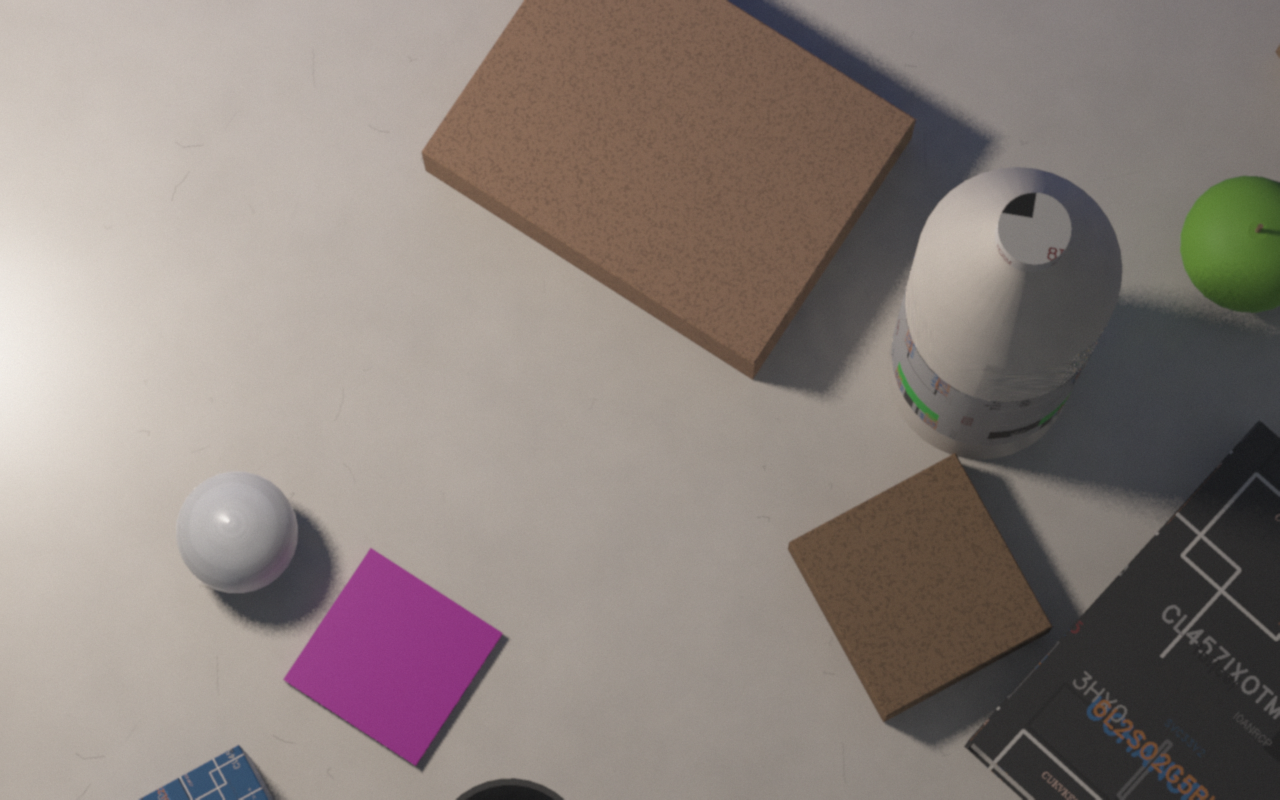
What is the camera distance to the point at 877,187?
2.14m

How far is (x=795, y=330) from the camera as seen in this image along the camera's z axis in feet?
7.01

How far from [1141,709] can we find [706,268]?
0.944 ft

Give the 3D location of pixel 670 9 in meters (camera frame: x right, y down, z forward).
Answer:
(0.014, -0.185, 2.121)

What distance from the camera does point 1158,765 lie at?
206.5 cm

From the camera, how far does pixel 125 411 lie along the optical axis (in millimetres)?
2129

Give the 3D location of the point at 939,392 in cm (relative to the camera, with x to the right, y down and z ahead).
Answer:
(13.4, -0.3, 200.2)

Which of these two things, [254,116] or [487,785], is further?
[254,116]

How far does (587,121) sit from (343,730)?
0.31 meters

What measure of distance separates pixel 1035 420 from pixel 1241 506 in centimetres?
11.6

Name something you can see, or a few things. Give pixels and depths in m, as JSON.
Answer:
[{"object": "ball", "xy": [236, 532], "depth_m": 2.062}, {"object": "box", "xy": [919, 587], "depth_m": 2.088}]

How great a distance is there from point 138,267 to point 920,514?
0.39 meters

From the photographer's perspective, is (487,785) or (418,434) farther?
(418,434)

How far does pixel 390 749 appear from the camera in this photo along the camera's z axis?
2097mm

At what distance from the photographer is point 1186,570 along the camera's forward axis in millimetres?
2081

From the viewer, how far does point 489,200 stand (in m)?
2.12

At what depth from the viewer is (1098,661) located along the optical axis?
207.3 cm
